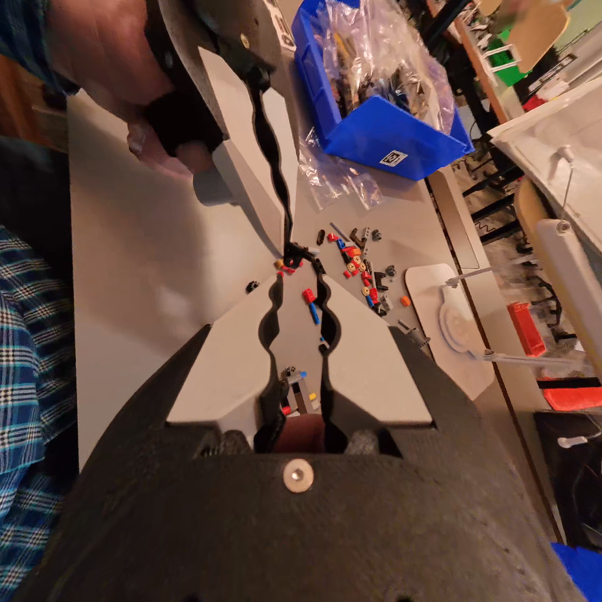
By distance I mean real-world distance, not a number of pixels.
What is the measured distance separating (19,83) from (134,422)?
0.822m

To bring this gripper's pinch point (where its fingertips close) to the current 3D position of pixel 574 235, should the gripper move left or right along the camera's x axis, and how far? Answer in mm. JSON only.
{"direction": "right", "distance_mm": 282}

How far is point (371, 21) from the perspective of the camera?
1.099 ft

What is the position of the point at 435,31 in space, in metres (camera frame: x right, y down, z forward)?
(0.423, -0.843, 0.791)

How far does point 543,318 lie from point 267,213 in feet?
13.905

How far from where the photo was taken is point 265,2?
1.358 feet

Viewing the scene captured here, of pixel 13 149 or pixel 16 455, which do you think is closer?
pixel 16 455

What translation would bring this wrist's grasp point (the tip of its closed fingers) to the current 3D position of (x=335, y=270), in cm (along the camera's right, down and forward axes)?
(4.4, -2.5, 17.1)

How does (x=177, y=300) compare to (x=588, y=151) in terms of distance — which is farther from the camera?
(x=588, y=151)

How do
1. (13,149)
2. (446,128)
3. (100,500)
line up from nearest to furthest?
(100,500)
(13,149)
(446,128)

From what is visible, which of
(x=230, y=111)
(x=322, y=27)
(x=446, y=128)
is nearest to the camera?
(x=230, y=111)

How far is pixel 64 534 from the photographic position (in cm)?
4.5

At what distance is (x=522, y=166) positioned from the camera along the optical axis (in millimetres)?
286

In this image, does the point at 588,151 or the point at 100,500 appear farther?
the point at 588,151

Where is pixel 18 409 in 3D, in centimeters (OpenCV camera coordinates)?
(-19.0, 7.3, 16.9)

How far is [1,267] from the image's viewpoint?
7.85 inches

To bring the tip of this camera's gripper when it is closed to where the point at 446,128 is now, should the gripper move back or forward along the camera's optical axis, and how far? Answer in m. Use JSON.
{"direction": "forward", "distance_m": 0.301}

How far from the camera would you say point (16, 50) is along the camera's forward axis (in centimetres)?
15.5

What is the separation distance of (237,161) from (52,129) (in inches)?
45.23

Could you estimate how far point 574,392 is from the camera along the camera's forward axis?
2265 mm

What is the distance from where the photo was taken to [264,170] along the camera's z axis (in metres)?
0.137

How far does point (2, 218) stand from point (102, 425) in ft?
0.667

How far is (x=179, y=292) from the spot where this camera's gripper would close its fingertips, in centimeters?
12.1

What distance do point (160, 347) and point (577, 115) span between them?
1.586ft

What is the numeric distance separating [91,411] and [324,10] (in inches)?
21.80

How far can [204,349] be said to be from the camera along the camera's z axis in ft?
0.274

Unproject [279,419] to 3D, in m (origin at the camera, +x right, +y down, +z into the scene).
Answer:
(-0.017, 0.096, 0.205)
